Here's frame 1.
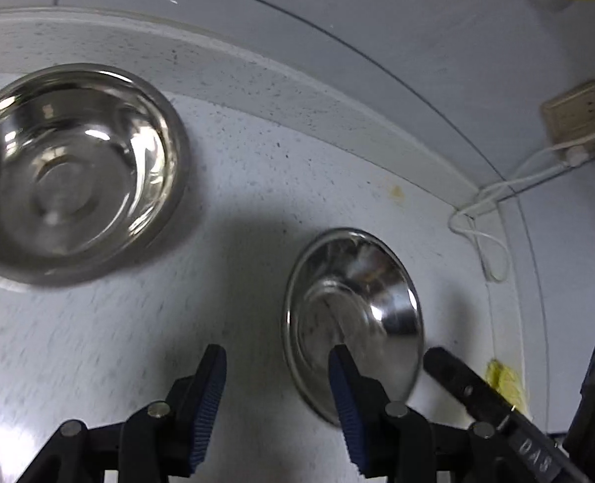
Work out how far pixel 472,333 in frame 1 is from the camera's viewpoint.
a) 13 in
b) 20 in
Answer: a) 13 in
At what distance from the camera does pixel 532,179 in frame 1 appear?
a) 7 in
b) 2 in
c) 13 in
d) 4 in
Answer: c) 13 in
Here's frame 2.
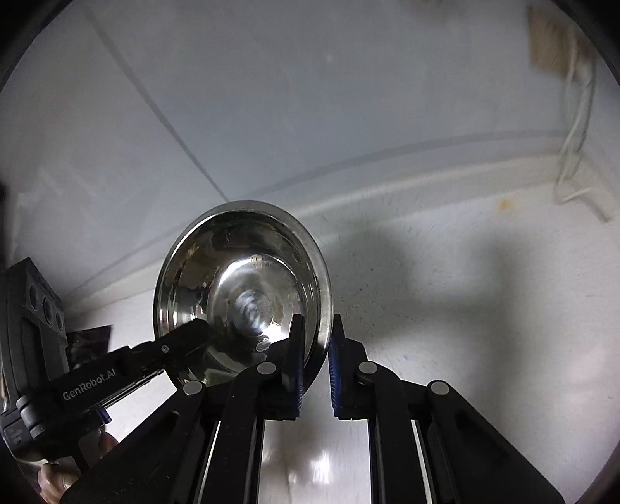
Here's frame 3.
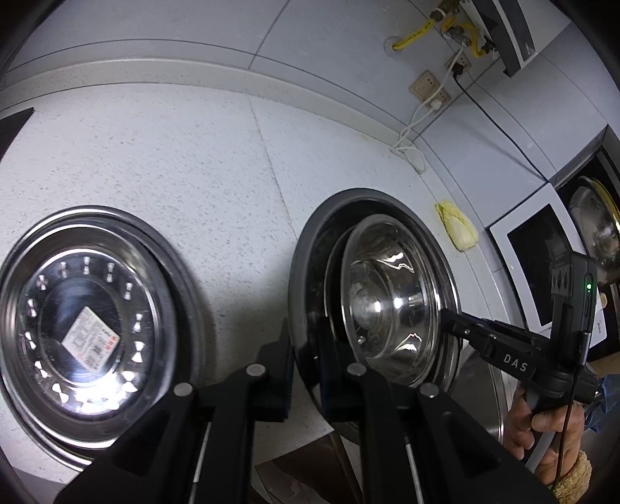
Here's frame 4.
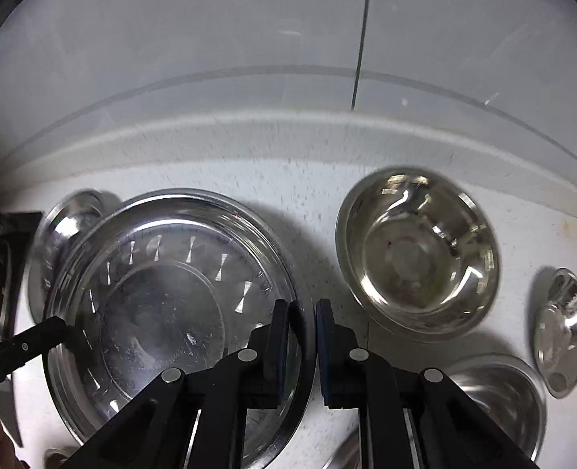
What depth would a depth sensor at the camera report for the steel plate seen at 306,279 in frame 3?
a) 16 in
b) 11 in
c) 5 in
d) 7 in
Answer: c) 5 in
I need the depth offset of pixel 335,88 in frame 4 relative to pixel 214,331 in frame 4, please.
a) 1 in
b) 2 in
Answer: b) 2 in
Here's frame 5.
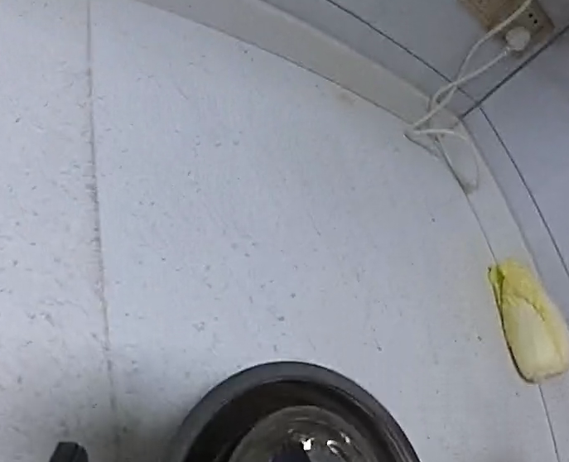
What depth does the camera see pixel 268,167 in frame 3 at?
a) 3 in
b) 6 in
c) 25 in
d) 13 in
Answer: d) 13 in
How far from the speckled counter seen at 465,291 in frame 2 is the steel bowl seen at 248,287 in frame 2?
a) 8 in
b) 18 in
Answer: a) 8 in
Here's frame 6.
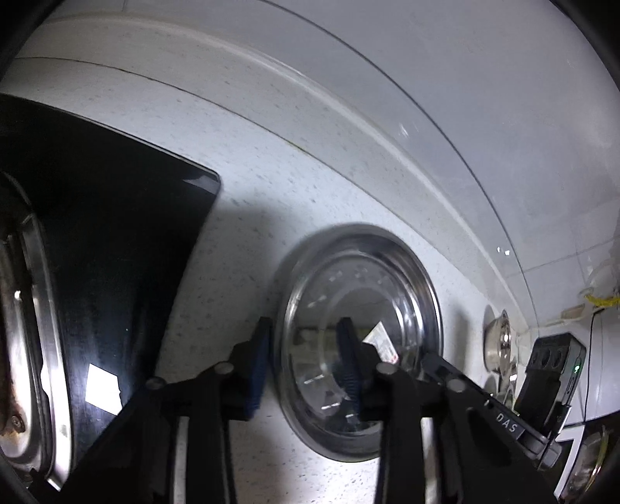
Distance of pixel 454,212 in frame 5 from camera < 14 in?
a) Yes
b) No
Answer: b) No
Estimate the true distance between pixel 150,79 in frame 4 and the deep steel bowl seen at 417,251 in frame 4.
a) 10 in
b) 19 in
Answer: a) 10 in
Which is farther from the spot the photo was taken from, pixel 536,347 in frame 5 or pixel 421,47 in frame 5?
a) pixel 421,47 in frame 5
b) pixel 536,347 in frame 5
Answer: a) pixel 421,47 in frame 5
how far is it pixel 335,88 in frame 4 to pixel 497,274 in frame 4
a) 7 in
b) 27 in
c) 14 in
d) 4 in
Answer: a) 7 in
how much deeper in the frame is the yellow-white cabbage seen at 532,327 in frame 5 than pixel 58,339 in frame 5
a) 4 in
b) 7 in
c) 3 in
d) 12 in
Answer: d) 12 in
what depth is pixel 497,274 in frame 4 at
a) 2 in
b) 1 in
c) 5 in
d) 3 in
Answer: c) 5 in
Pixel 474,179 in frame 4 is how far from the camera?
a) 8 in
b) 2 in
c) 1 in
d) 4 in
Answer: a) 8 in
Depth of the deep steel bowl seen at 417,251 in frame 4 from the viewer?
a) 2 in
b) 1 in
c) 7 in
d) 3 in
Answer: c) 7 in
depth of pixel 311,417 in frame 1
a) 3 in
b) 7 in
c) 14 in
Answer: b) 7 in
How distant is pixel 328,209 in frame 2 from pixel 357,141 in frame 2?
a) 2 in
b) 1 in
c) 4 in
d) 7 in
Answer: c) 4 in
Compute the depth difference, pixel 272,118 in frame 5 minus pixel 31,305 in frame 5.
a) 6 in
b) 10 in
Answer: b) 10 in
